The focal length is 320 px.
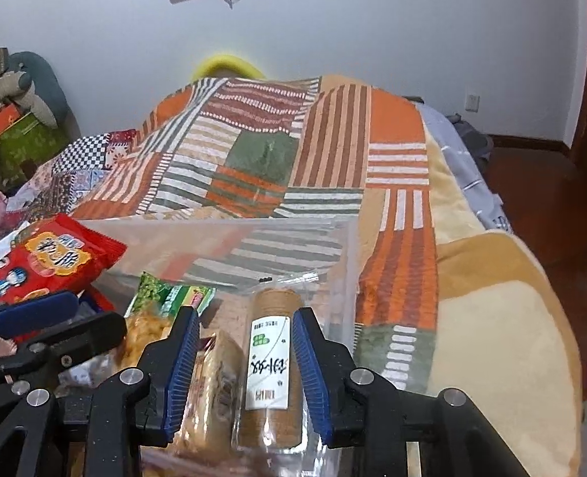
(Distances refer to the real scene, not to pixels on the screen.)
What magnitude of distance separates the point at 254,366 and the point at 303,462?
0.066 meters

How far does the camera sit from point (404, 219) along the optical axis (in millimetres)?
387

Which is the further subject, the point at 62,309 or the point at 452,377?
the point at 452,377

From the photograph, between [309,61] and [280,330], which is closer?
[280,330]

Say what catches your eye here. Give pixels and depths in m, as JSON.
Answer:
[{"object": "patchwork blanket", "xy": [278, 157], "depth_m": 0.520}, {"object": "plain yellow-cream blanket", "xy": [502, 311], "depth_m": 0.192}]

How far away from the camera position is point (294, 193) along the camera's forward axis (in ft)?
1.625

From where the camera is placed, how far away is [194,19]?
110.5 cm

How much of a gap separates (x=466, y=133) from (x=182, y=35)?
1343 mm

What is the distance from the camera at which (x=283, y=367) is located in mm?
169

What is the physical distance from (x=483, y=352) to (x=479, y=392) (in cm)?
2.7

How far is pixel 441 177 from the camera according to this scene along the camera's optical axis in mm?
447

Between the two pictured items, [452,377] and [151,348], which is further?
[452,377]

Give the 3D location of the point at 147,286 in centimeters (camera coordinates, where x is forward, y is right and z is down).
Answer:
(23.1, -11.6, 3.9)

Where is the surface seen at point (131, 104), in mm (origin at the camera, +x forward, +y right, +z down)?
(1360, -802, -697)

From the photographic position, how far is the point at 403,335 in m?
0.199

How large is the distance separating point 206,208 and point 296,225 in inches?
10.27

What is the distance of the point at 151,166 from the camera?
47.4cm

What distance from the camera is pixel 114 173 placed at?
52.6cm
